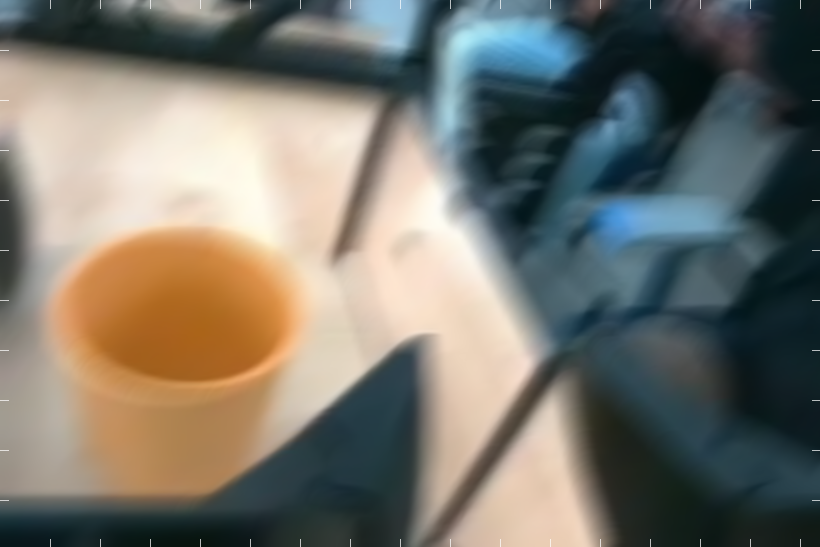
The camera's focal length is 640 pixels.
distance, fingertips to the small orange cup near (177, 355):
8 inches
